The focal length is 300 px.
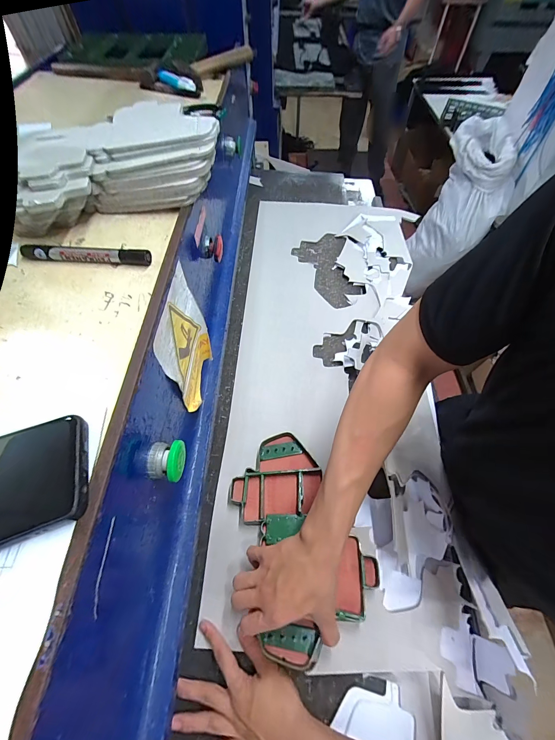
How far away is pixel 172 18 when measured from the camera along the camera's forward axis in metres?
0.719

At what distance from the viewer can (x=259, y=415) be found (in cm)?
61.2

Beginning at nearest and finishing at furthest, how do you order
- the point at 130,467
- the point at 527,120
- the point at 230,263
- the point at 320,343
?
the point at 130,467 < the point at 230,263 < the point at 320,343 < the point at 527,120

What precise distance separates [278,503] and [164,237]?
413mm

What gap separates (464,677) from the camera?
15.59 inches

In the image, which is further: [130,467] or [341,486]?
[341,486]

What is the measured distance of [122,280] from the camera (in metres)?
0.319

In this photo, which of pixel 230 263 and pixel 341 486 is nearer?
pixel 341 486

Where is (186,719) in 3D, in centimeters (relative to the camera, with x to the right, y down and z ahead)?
(-11.3, 43.7, 37.1)

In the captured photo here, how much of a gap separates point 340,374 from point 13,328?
0.510 m

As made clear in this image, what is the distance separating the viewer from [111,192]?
0.355 metres

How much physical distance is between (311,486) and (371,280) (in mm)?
549

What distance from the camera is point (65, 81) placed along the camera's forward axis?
0.618 metres

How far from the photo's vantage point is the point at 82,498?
0.646 feet

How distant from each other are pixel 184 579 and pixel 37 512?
22.3 cm

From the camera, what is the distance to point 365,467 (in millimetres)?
345

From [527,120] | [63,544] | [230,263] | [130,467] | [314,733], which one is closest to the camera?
[63,544]

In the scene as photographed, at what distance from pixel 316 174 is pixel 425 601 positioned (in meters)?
1.188

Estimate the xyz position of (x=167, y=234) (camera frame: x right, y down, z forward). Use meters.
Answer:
(-0.132, -0.164, 0.357)

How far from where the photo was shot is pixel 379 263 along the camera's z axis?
80.3 cm

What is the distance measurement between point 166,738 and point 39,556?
0.249 m

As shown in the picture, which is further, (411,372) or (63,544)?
(411,372)

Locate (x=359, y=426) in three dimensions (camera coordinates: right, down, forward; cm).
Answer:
(9.5, 6.5, 34.2)
